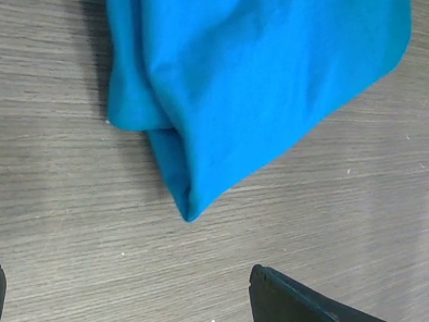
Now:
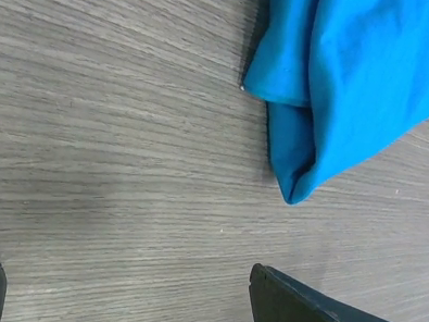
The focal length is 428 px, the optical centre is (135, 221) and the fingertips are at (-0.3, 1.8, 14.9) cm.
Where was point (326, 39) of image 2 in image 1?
[156, 67]
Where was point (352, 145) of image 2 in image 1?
[233, 157]
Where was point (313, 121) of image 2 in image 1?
[181, 140]
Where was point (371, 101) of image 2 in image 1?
[243, 109]
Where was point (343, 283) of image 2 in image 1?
[298, 273]
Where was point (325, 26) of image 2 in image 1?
[151, 55]
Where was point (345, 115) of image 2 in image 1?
[208, 132]
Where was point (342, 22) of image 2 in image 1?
[184, 42]
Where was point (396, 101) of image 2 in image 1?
[285, 98]
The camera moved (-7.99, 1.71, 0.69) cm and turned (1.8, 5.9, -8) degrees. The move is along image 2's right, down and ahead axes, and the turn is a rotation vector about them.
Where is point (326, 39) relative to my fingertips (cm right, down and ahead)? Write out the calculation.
In image 1: (156, 67)
Lens distortion: small
Corrected for the turn = (156, 67) rotated by (-1.8, -5.9, 8) degrees = (132, 84)
Parallax in x = 132 - 326 = -194 px
Pixels from centre = 132 - 135 = -3 px
Depth = (focal length · move right - pixels from centre · move ahead) / parallax = (428 · (-7.99) - (-3) · 0.69) / (-194) = (-3419.72 - (-2.07)) / (-194) = -3417.65 / (-194) = 17.6 cm
Right of the camera = (x - centre x) · depth / focal length = (326 - 135) · 17.6 / 428 = 7.9 cm
Down from the camera = (y - centre y) · depth / focal length = (39 - 221) · 17.6 / 428 = -7.5 cm
Offset = (right, down, depth) - fingertips = (7.9, -7.5, 17.6) - (-0.3, 1.8, 14.9) = (8.2, -9.3, 2.7) cm
Between the fingers? no
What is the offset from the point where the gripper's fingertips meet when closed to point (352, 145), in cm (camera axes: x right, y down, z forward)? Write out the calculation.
In image 1: (233, 157)
Lens distortion: small
Corrected for the turn = (233, 157) rotated by (-1.8, -5.9, 8) degrees = (194, 183)
Parallax in x = 194 - 352 = -158 px
Pixels from centre = 194 - 135 = 59 px
Depth = (focal length · move right - pixels from centre · move ahead) / parallax = (428 · (-7.99) - 59 · 0.69) / (-158) = (-3419.72 - 40.71) / (-158) = -3460.43 / (-158) = 21.9 cm
Right of the camera = (x - centre x) · depth / focal length = (352 - 135) · 21.9 / 428 = 11.1 cm
Down from the camera = (y - centre y) · depth / focal length = (145 - 221) · 21.9 / 428 = -3.9 cm
Offset = (right, down, depth) - fingertips = (11.1, -3.9, 21.9) - (-0.3, 1.8, 14.9) = (11.4, -5.7, 7.0) cm
Between the fingers? no
